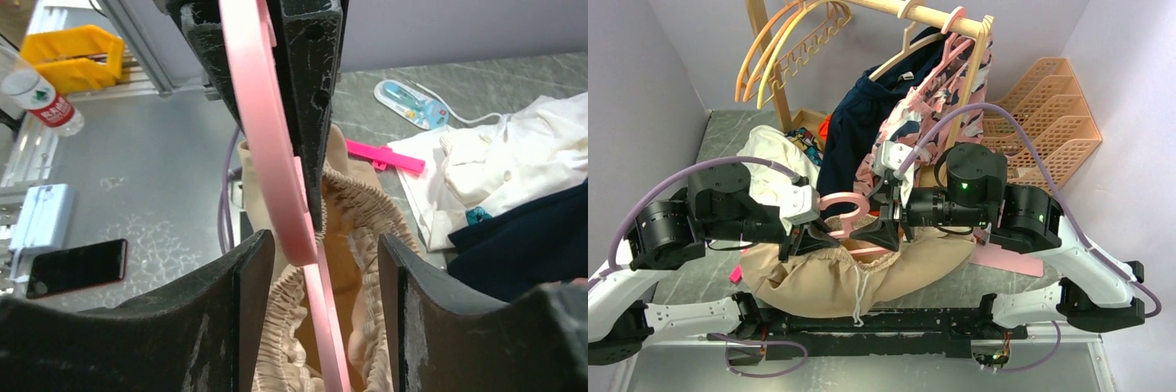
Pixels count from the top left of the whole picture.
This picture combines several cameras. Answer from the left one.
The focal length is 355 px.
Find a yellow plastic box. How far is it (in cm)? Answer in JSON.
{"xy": [70, 47], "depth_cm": 76.7}
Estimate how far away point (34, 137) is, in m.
0.716
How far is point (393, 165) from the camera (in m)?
0.661
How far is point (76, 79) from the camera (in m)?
0.735
